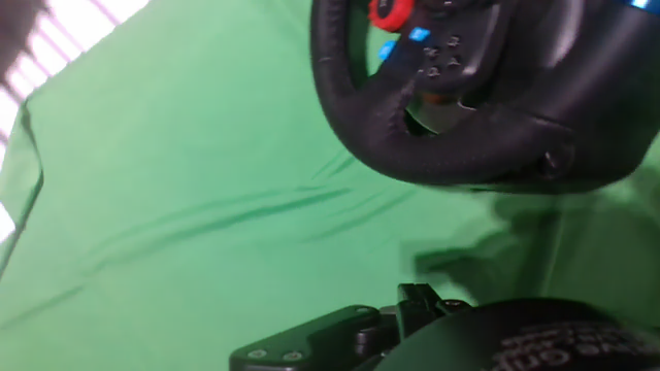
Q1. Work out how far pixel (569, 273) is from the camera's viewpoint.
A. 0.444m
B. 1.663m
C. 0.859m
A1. A

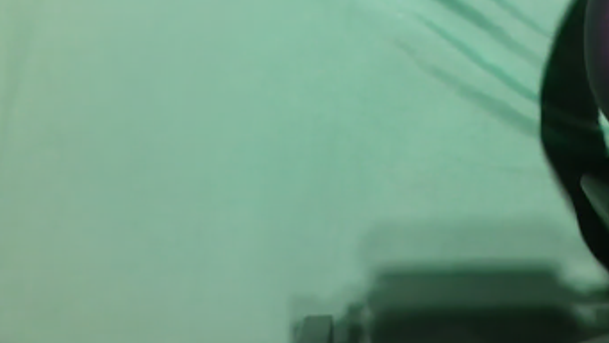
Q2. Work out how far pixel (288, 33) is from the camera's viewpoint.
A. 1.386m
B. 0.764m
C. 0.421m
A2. C

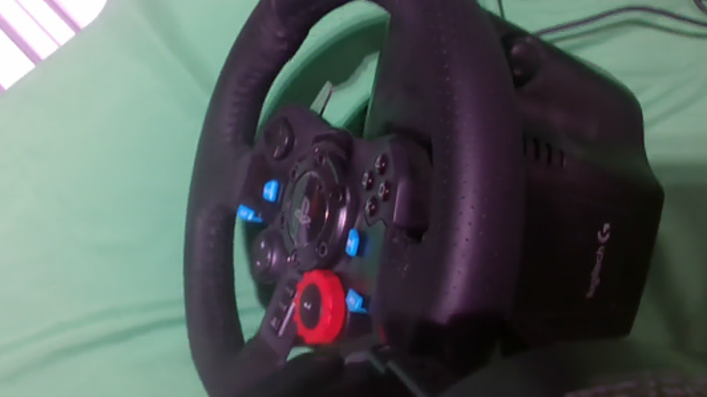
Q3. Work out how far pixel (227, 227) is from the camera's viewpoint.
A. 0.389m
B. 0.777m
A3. A

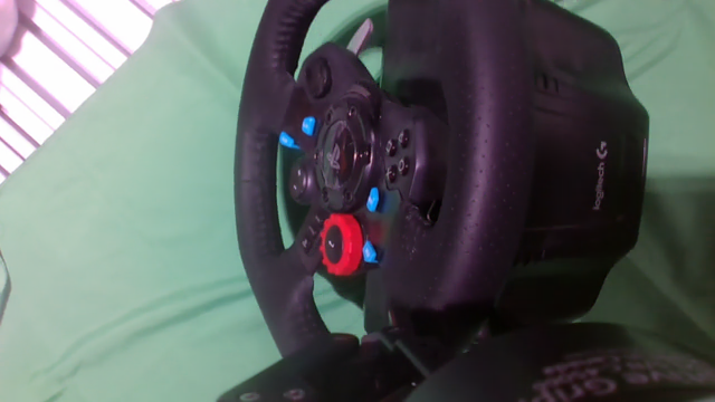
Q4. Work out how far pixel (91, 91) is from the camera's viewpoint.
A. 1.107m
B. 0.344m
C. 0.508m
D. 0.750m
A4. C

